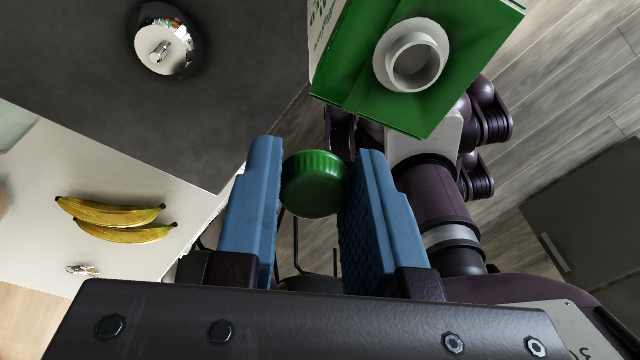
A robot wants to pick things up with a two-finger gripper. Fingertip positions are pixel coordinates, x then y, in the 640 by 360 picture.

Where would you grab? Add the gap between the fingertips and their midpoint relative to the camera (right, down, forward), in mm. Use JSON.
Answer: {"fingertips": [[365, 88], [461, 23]], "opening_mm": 44, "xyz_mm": [38, -51, 141]}

